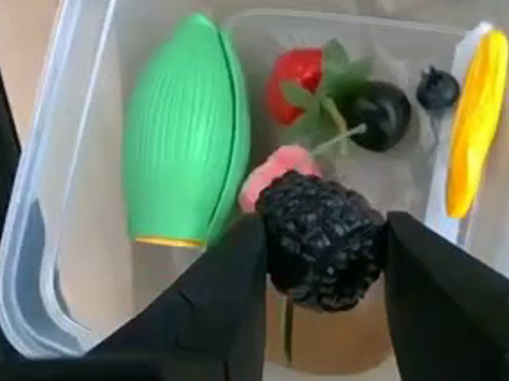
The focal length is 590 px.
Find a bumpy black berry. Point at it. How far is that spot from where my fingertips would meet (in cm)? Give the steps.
Where the fingertips would meet: pixel (333, 239), depth ≈ 10.9 cm
Bumpy black berry: pixel (322, 221), depth ≈ 10.3 cm
Ahead = object depth - fingertip depth = 10.3 - 10.9 = -0.6 cm
Right of the fingertips ≈ -0.2 cm
Down from the fingertips ≈ -0.4 cm
Straight-line distance = √(ahead² + right² + down²) = √((-0.6)² + (-0.2)² + (-0.4)²) = 0.7 cm
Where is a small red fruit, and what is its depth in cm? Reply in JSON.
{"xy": [297, 67], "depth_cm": 21.0}
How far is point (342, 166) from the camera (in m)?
0.223
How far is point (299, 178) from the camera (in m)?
0.113
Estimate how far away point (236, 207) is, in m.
0.208
